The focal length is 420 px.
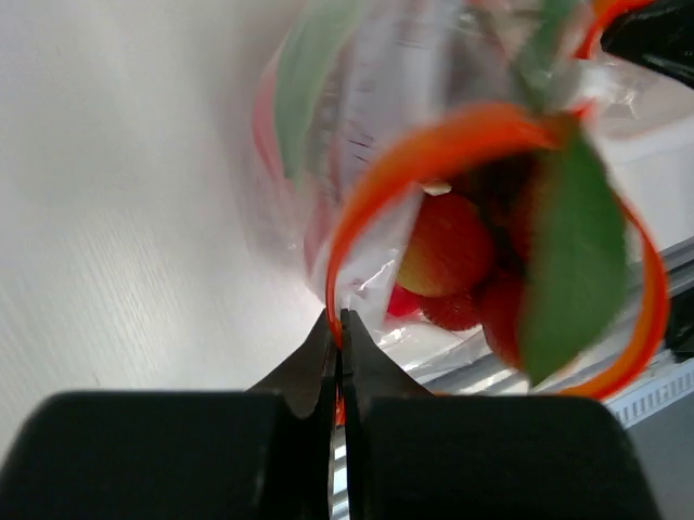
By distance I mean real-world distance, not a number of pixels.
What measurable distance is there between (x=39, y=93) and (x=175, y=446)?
11.23 inches

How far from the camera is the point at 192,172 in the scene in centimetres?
27.0

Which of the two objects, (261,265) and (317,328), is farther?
(261,265)

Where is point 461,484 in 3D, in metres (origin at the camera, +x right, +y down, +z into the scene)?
(0.008, 0.016, 0.030)

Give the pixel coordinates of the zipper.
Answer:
[434, 146]

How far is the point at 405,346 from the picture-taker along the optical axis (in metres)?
0.340

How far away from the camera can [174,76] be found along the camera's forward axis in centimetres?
25.7

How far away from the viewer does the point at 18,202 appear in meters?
0.244

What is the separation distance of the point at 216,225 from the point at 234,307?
0.057 meters

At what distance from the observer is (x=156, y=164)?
0.861ft

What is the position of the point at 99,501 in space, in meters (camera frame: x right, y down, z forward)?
(-0.017, 0.017, 0.029)

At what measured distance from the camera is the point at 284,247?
29.6 cm

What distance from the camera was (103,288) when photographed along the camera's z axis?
26.5 cm

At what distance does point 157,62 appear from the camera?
253mm

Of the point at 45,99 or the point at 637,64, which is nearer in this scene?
the point at 637,64

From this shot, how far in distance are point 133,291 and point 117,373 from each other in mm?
56

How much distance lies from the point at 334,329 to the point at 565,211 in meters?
0.079

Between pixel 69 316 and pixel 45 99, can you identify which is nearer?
pixel 45 99
